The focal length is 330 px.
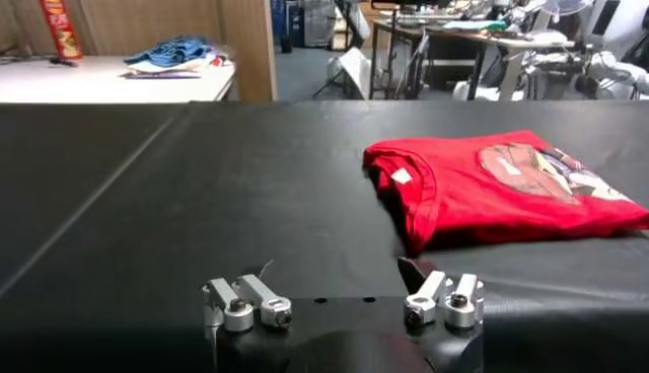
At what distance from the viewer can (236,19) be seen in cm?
123.2

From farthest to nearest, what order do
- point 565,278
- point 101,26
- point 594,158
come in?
point 101,26
point 594,158
point 565,278

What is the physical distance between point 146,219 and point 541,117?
0.73 m

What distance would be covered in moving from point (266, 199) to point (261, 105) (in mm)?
361

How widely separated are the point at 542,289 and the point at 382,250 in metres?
0.14

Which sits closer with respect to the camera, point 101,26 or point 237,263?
point 237,263

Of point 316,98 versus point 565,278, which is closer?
point 565,278

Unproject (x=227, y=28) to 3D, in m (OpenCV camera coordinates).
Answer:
(-0.397, -0.648, 1.354)

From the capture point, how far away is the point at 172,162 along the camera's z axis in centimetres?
48.3

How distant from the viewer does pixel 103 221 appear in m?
0.36

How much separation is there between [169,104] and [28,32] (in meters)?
1.12

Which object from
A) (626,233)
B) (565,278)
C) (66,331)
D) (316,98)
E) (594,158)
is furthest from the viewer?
(316,98)

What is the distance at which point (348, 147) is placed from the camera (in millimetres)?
540

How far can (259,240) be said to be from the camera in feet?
1.11

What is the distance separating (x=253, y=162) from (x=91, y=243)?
0.22m

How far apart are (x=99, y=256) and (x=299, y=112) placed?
1.500ft

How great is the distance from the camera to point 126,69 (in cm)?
101.0

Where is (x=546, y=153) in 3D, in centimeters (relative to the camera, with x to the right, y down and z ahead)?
(28.5, -4.4, 42.6)

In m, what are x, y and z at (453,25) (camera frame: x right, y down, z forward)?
(0.765, -0.959, 1.962)

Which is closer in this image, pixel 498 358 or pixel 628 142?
pixel 498 358

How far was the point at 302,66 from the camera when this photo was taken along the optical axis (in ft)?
15.71

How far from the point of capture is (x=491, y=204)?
34.7 centimetres

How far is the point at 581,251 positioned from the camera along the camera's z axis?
1.070 ft
